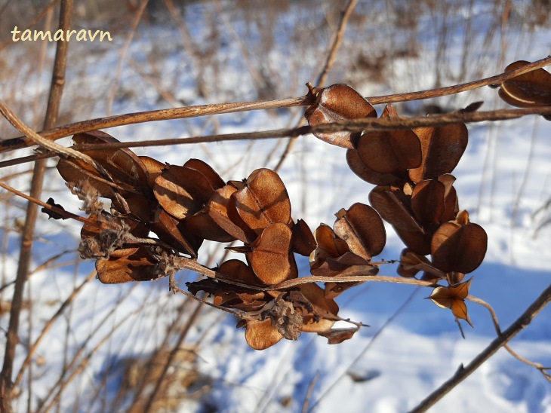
How wide does the open seed pod seen at (337,111) measure? Tell me briefly.
Answer:
My estimate is 1.8 centimetres.
Depth of the open seed pod seen at (337,111) from the viewer? Tell me briefly.
Answer:
Its depth is about 20.4 centimetres.
